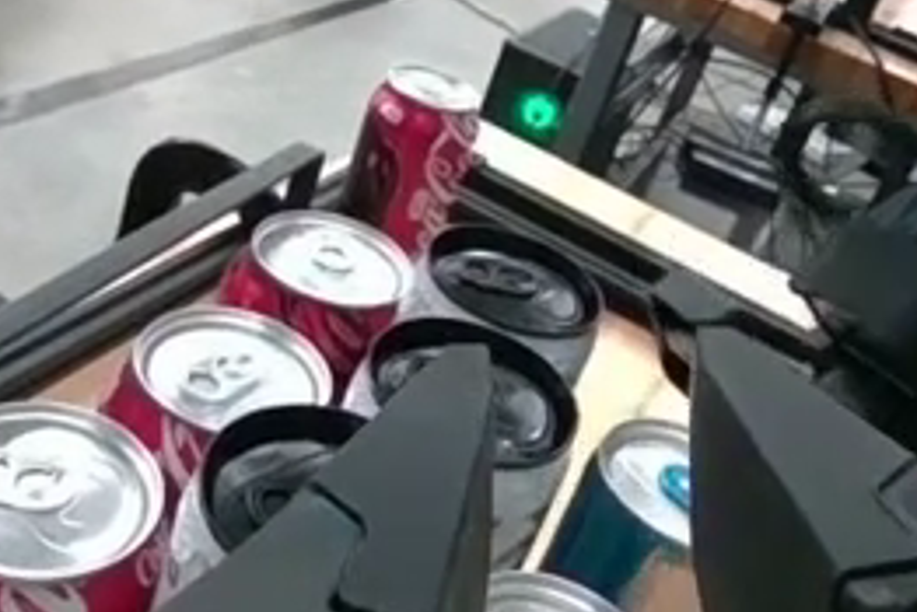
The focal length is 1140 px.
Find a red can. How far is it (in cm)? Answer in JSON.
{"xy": [425, 106], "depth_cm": 63.7}
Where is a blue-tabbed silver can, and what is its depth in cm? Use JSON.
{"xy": [621, 554], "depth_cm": 29.5}
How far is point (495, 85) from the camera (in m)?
2.432
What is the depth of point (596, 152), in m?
2.143
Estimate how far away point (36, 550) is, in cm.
24.1
